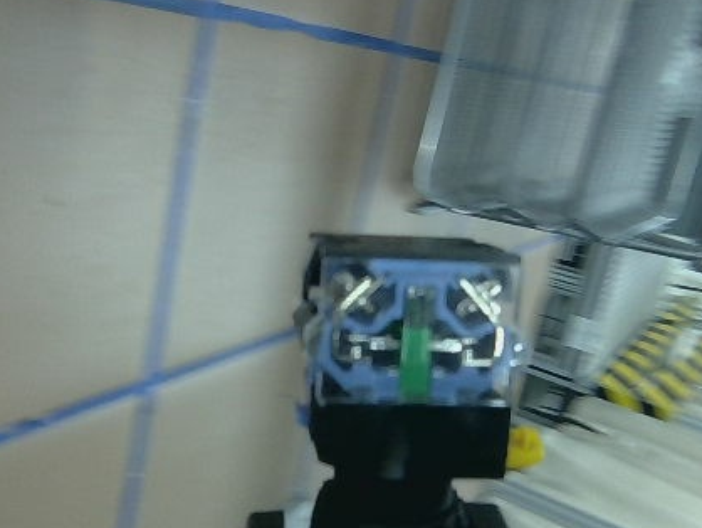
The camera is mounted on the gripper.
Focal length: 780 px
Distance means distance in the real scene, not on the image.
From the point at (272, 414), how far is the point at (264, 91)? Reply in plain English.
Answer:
The distance is about 26.1 cm.
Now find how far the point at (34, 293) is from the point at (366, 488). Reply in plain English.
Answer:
Around 30.9 cm.
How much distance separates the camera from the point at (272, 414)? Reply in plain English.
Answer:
Estimated at 62.0 cm.
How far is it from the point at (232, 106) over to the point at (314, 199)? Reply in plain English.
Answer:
The distance is about 12.6 cm.
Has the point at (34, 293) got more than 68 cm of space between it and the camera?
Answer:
no
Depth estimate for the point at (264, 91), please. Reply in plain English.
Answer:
Close to 49.9 cm.
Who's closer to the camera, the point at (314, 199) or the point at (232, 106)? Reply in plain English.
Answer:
The point at (232, 106) is in front.
